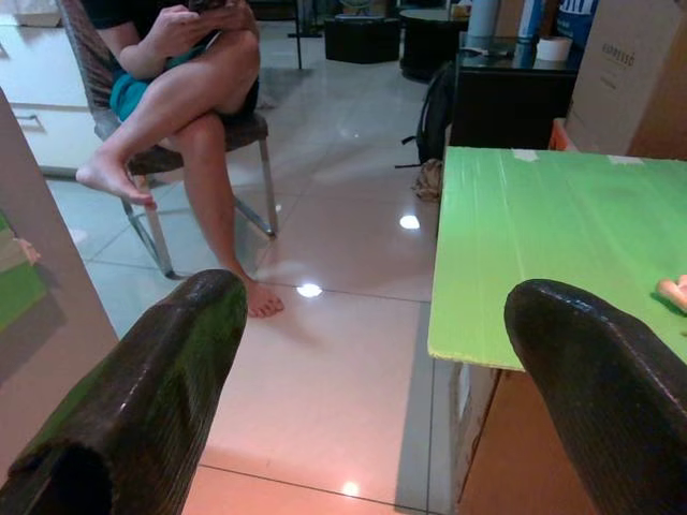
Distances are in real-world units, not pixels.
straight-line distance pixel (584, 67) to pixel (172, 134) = 35 inches
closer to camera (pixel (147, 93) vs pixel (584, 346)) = pixel (584, 346)
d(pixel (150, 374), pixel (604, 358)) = 3 inches
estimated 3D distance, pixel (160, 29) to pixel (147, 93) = 5 inches
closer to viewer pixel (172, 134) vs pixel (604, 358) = pixel (604, 358)
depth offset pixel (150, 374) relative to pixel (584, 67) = -33 inches
